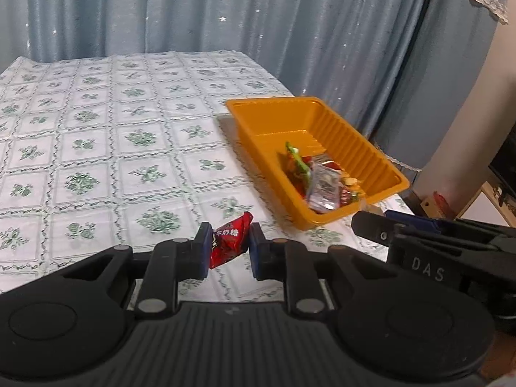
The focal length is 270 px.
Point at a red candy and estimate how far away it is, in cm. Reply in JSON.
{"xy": [230, 242], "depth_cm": 14.4}
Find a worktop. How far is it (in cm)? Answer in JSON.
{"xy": [101, 151], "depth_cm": 40.2}
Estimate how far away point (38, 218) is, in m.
0.286
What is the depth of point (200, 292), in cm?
26.4
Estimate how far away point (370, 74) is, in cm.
120.5
